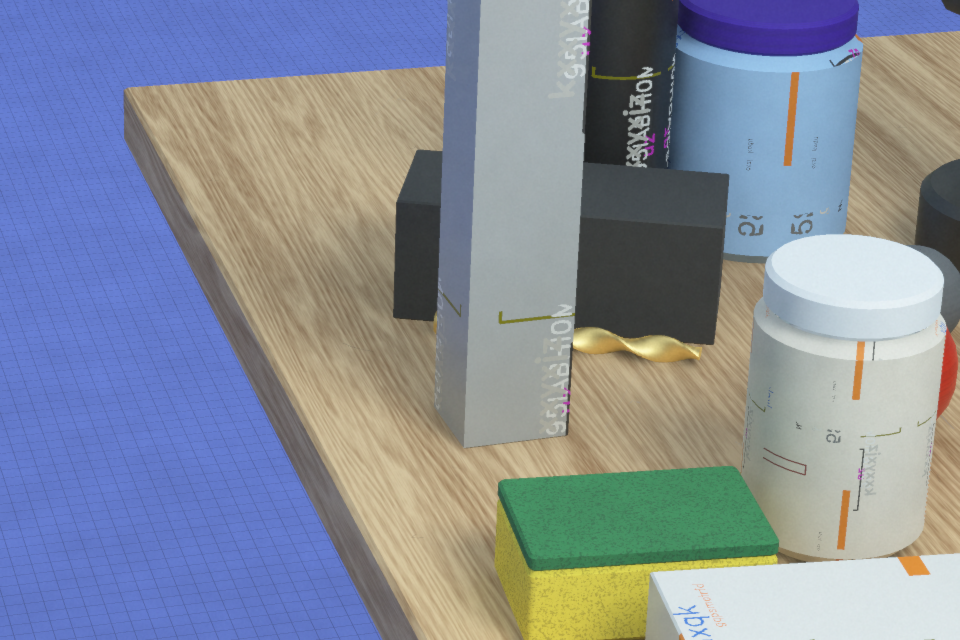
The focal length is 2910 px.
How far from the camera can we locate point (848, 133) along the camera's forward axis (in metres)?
1.264

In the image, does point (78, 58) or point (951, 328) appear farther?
point (78, 58)

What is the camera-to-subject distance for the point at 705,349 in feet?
3.905

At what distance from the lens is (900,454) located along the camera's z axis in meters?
1.011

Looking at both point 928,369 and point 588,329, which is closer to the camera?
point 928,369

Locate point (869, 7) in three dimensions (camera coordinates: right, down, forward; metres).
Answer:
(0.505, -0.406, 3.780)

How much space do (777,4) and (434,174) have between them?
6.63 inches

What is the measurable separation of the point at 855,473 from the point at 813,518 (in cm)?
2.3

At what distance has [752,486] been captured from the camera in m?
1.033

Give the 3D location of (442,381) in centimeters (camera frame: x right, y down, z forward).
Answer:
(-1.4, 2.4, 111.8)

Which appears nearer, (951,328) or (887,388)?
(887,388)

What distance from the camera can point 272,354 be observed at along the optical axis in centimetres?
117.1

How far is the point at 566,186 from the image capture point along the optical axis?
106.9 centimetres

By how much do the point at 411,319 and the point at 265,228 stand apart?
4.45 inches

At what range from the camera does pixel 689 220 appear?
1176mm

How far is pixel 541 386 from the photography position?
110.1 cm

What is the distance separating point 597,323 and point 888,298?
0.740 feet
